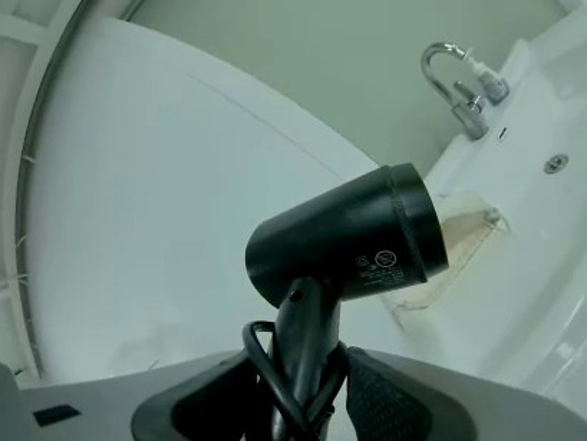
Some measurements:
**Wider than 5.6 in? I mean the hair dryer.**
Nope

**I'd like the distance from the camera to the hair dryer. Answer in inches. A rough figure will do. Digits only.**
4

